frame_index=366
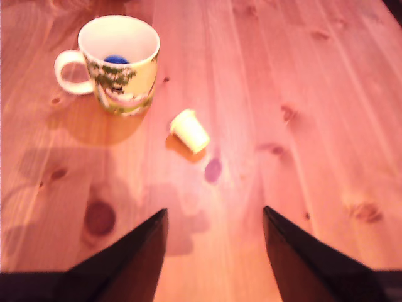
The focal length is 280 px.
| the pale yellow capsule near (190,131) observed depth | 0.321 m. |
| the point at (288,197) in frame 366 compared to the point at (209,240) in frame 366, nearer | The point at (209,240) in frame 366. |
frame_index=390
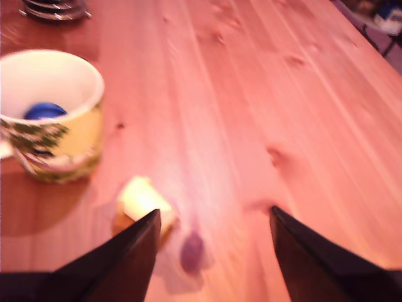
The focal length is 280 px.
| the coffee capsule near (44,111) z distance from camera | 0.242 m. |
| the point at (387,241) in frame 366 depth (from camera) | 0.311 m. |
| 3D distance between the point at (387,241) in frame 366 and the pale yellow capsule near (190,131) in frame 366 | 0.248 m. |
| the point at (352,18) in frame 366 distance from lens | 0.578 m. |
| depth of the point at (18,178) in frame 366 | 0.280 m. |
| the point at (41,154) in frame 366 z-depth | 0.299 m. |
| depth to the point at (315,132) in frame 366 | 0.384 m. |
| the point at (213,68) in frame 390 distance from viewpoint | 0.409 m. |
